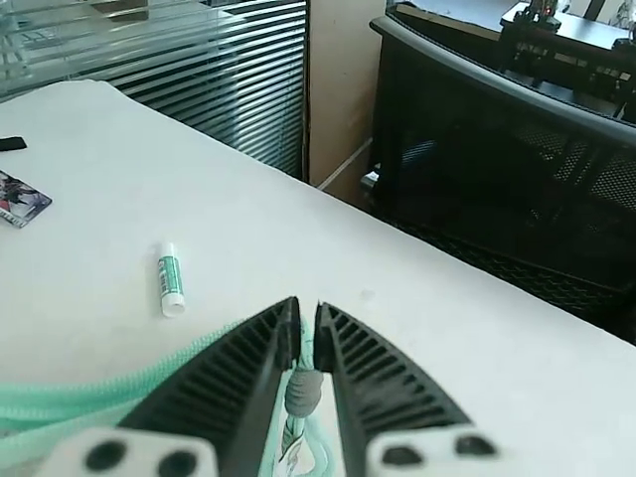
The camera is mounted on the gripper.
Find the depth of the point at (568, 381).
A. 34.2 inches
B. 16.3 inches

B

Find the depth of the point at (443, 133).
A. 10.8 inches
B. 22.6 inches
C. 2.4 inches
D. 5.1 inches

B

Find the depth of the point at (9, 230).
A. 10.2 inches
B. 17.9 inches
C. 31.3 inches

B

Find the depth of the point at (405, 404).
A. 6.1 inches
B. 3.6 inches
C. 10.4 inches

B

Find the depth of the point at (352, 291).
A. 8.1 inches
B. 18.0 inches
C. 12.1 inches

B

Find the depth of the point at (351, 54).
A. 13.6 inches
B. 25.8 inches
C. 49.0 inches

C

